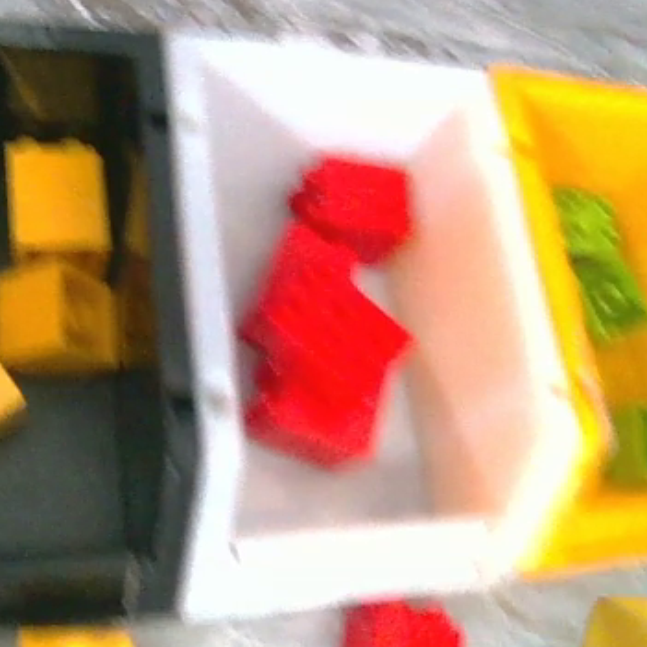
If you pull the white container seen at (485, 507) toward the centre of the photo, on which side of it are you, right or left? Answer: Left
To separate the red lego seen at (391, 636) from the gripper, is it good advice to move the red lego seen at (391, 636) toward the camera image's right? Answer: Yes
